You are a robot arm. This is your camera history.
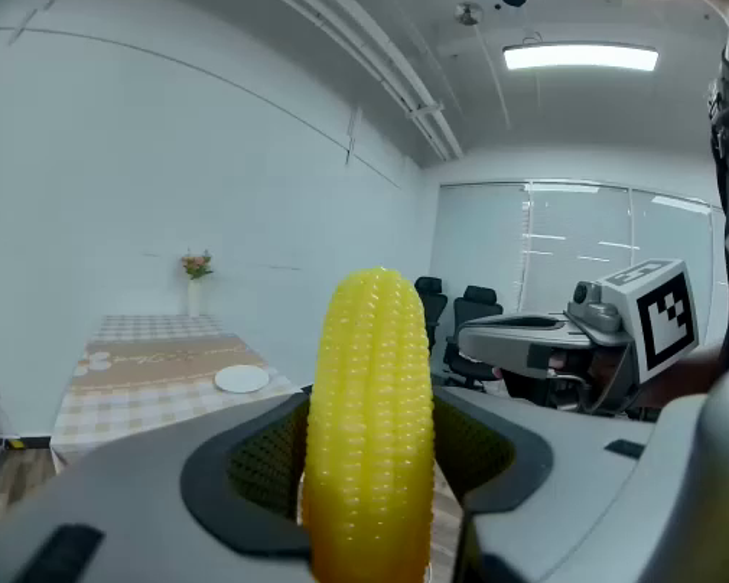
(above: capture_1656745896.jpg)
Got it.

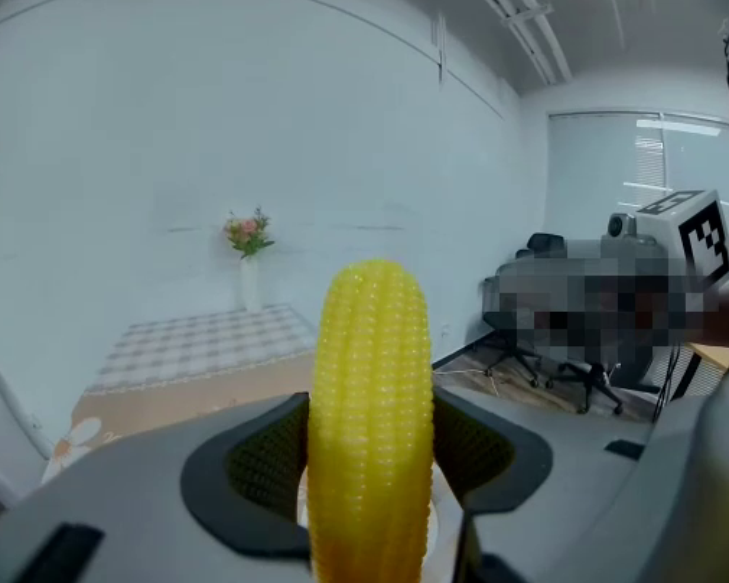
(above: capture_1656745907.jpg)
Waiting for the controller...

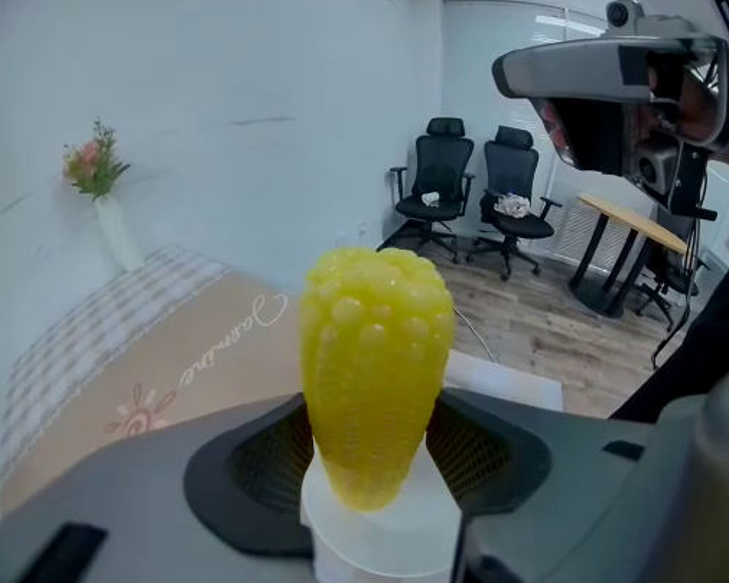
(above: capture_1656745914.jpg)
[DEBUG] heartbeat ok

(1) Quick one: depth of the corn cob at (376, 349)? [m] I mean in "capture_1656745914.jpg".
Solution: 0.07 m
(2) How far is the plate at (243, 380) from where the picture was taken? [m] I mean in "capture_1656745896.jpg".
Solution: 0.54 m
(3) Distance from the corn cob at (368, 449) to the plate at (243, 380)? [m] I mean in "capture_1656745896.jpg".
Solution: 0.61 m
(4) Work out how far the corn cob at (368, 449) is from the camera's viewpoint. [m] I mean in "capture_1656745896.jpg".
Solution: 0.07 m
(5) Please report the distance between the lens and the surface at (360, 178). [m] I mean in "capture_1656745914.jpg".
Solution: 1.28 m
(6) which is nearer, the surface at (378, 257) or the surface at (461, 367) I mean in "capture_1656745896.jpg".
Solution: The surface at (461, 367)
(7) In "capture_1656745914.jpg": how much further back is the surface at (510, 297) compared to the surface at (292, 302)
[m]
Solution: 1.10 m
